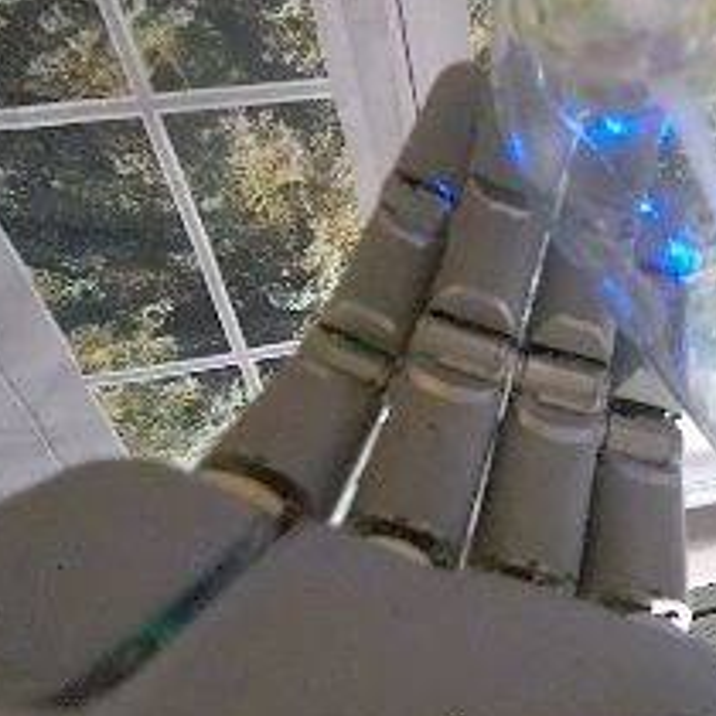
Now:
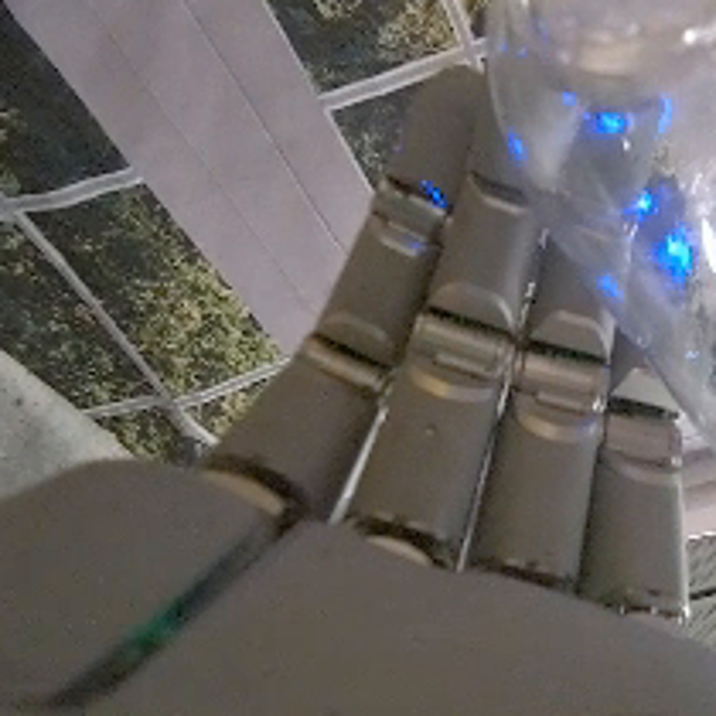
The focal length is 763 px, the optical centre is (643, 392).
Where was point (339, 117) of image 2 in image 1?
out of view
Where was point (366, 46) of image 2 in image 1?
[10, 73]
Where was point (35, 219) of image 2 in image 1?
out of view
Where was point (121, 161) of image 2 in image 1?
out of view
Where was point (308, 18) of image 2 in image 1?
out of view
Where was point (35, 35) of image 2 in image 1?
out of view
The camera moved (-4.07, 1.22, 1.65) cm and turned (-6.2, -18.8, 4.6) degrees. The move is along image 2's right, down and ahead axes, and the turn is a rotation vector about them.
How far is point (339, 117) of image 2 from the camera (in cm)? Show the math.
In image 1: out of view, so can't triangulate
Depth by eye ≈ 56.1 cm
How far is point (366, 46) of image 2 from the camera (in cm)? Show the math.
In image 1: (10, 73)
Lens distortion: small, but non-square pixels can throw off triangulation
Depth by eye ≈ 53.2 cm
